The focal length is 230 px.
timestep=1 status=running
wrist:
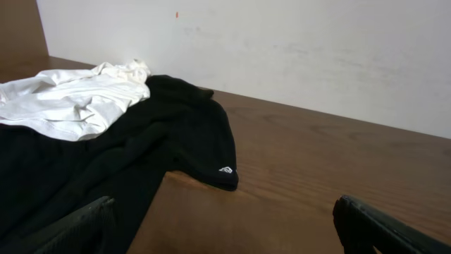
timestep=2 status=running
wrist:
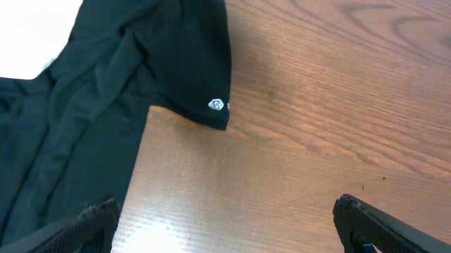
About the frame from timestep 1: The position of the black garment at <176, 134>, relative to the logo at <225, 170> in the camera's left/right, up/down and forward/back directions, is 8.2 centimeters left, 5.2 centimeters up and 4.2 centimeters forward.
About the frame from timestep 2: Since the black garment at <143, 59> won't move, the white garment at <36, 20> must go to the right in the image to meet it.
